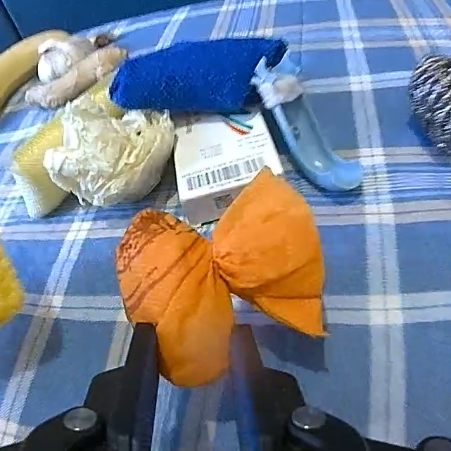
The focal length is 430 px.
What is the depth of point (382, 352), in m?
0.14
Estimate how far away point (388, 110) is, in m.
0.22
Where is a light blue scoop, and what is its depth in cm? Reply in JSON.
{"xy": [314, 154], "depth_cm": 19.8}
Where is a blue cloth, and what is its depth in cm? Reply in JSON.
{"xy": [198, 84], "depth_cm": 21.1}
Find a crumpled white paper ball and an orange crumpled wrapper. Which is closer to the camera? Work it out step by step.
Crumpled white paper ball: at (106, 157), depth ~ 19.7 cm
Orange crumpled wrapper: at (219, 267), depth ~ 12.5 cm
Compare the depths: 12.5 < 19.7
Closer: orange crumpled wrapper
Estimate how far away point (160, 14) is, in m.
0.40
